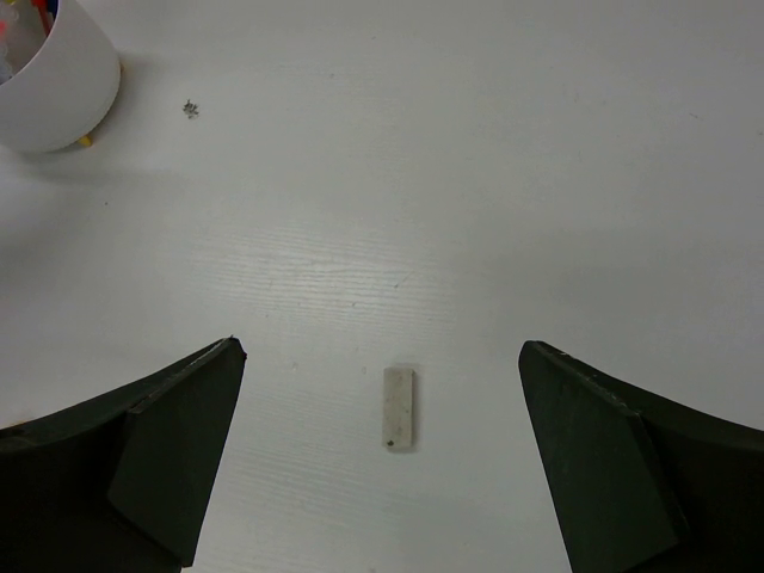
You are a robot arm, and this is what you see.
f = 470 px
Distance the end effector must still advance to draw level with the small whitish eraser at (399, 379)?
85 millimeters.
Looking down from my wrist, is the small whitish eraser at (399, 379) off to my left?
No.
